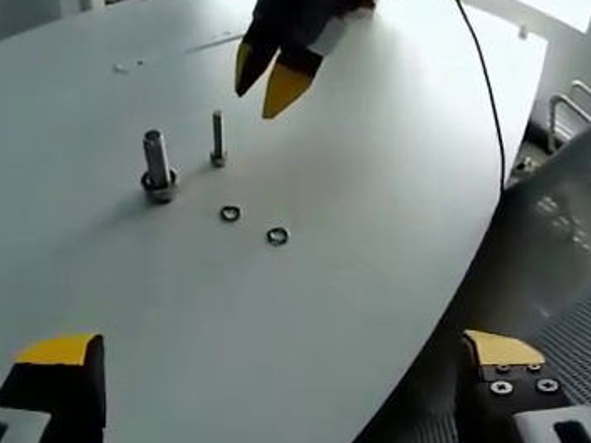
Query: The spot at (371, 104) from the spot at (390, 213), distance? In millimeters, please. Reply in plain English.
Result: I'd say 230 mm.
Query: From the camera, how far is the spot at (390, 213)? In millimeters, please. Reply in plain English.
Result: That's 343 mm.
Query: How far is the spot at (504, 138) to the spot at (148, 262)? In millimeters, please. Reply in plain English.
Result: Around 537 mm.
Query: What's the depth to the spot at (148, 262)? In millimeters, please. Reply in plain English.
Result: Around 272 mm.
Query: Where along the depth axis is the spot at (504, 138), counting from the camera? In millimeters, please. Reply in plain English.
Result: About 495 mm from the camera.
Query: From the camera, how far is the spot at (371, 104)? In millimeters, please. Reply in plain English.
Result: Close to 502 mm.
